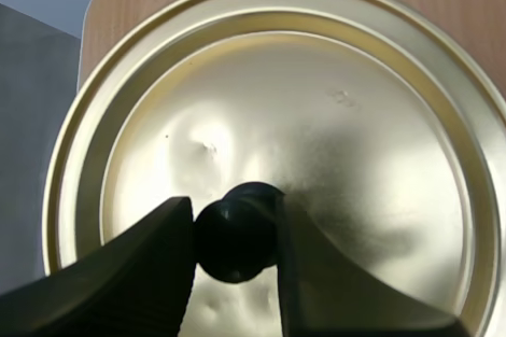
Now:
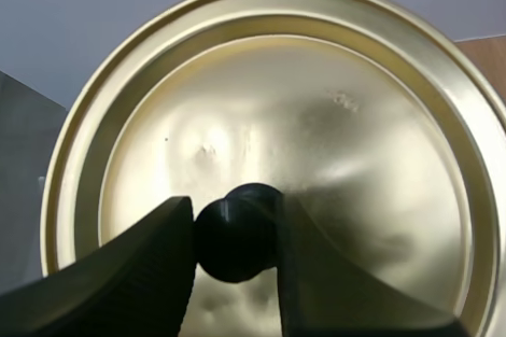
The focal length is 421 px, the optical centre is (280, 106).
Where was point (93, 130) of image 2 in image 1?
moved
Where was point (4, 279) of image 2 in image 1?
[23, 191]
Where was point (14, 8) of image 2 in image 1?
out of view
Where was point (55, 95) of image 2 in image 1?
out of view
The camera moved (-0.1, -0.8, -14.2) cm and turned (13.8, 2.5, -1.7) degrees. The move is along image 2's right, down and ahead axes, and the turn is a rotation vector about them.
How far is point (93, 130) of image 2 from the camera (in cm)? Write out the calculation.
Same point in image 1: it moved, so can't triangulate
Depth by eye ≈ 16.5 cm
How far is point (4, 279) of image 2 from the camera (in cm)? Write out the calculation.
Same point in image 1: (23, 191)
Lens distortion: small
With the camera's turn undone = (23, 191) rotated by (-13.8, -2.5, 1.7) degrees = (-30, 300)
Disparity in x = -30 - 4 = -34 px
Pixels from centre = -30 - 280 = -310 px
Depth = (focal length * move right - pixels from centre * move ahead) / disparity = (421 * (-0.1) - (-310) * (-14.2)) / (-34) = (-42.1 - 4402) / (-34) = -4444.1 / (-34) = 130.7 cm
